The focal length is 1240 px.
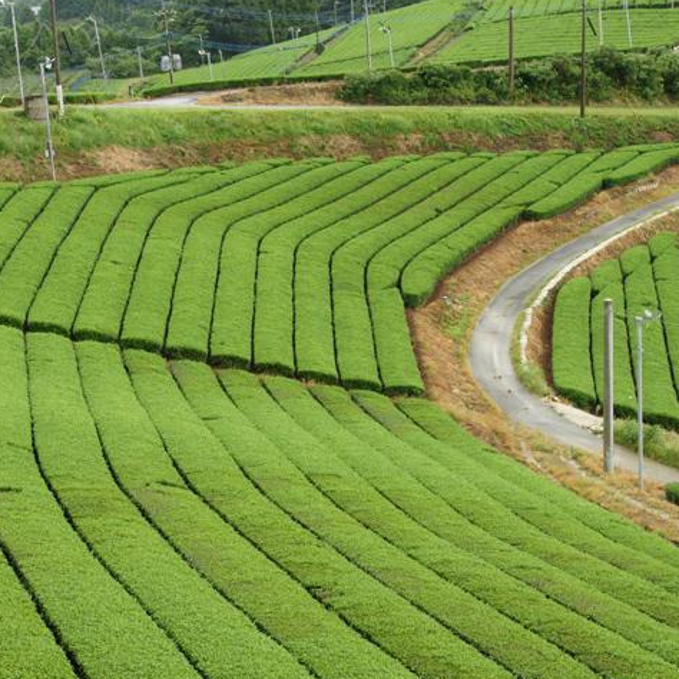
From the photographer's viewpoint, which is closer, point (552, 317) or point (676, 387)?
point (676, 387)

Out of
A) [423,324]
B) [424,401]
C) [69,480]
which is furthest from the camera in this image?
[423,324]

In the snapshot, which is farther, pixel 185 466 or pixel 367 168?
pixel 367 168

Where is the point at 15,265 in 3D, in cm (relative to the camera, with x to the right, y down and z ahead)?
(-1332, -302, 5149)

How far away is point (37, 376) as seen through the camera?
40.7 m

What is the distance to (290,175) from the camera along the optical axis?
72.4 m

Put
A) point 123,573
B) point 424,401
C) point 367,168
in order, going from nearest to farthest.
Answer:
point 123,573, point 424,401, point 367,168

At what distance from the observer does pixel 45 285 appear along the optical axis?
49.8 meters

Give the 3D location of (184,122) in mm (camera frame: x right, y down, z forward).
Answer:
(-9505, -13278, 76651)

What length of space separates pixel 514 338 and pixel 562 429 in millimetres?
10392

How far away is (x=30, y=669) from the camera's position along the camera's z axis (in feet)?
64.4

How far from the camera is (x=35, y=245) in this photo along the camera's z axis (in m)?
54.2

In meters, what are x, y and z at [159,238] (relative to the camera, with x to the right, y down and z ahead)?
(-8.30, -4.66, 57.74)

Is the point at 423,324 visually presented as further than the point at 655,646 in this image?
Yes

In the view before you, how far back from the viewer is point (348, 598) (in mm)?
24933

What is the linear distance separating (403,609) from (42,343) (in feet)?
77.4

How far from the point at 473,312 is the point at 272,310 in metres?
12.1

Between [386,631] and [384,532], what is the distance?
7.11 metres

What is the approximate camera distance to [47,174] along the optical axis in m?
68.4

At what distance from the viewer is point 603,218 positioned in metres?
74.0

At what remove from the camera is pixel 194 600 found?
23.5 metres

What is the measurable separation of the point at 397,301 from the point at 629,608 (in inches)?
1239

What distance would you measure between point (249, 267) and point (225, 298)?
175 inches
